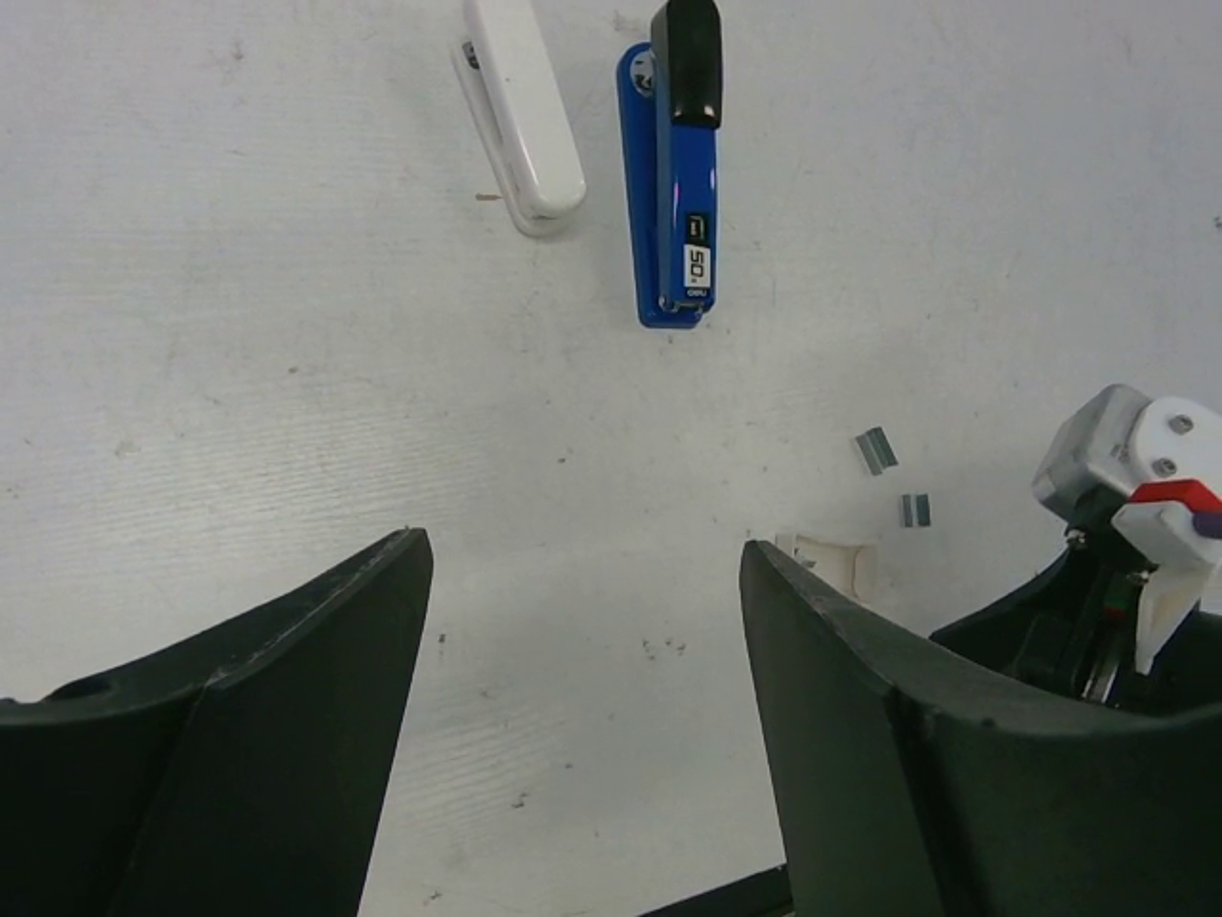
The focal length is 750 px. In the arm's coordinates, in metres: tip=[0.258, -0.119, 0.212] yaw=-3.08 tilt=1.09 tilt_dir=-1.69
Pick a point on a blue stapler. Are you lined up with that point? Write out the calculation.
Blue stapler: at (669, 77)
Going straight down, the gripper lands at: (455, 575)
Error right in the image ≈ 0.076 m
Error up in the image ≈ 0.222 m
Image right, in the arm's axes = (cos(yaw), sin(yaw)) = (cos(-3.08), sin(-3.08)) = (-0.998, -0.062)
Image up, in the arm's axes = (-sin(yaw), cos(yaw)) = (0.062, -0.998)
Move = error right × image right + error up × image up = 0.076 × (-0.998, -0.062) + 0.222 × (0.062, -0.998) = (-0.062, -0.226) m
New position = tip + move = (0.258, -0.119) + (-0.062, -0.226) = (0.196, -0.345) m
Length of the move = √((-0.062)² + (-0.226)²) = 0.234 m
Lined up (within 0.02 m)? 0.234 ≥ 0.02, so no
